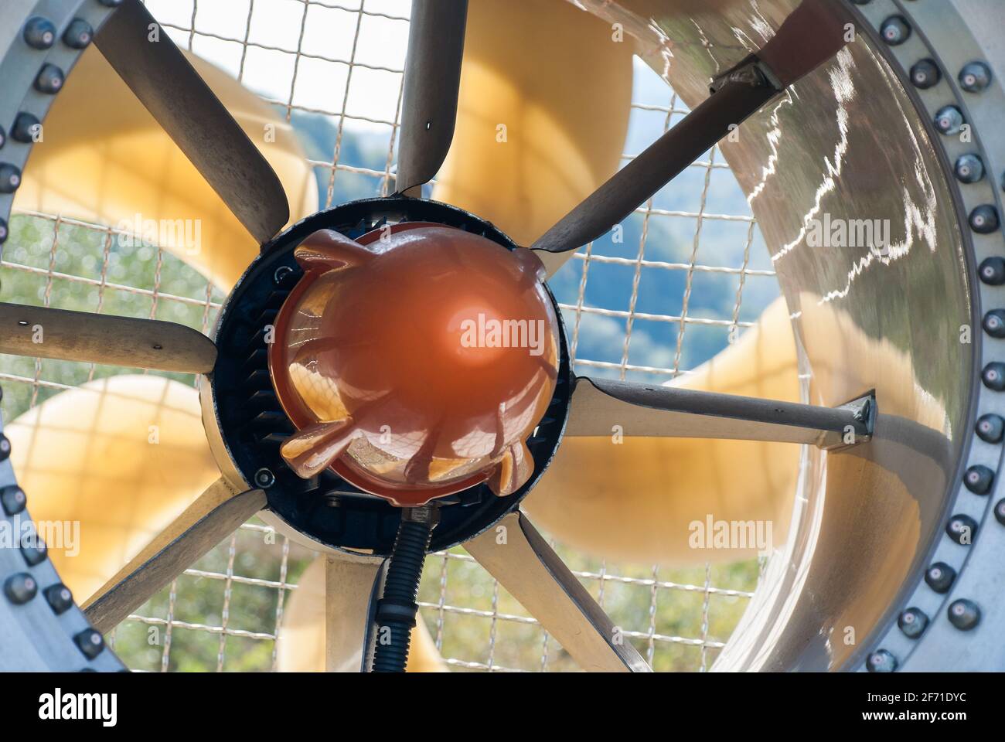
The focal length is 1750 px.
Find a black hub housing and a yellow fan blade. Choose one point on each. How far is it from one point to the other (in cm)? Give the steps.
Black hub housing: pixel (274, 427), depth ≈ 145.1 cm
Yellow fan blade: pixel (153, 169), depth ≈ 188.6 cm
Gap across the image ≈ 32.3 cm
Depth gap = 188.6 - 145.1 = 43.5 cm
Total distance = sqrt(gap across the image^2 + depth gap^2) = sqrt(32.3^2 + 43.5^2) = 54.2 cm
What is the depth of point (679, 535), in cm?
197.6
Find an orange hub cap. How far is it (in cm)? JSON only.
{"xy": [414, 361], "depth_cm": 128.3}
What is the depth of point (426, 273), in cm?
130.2
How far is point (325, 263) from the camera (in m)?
1.360
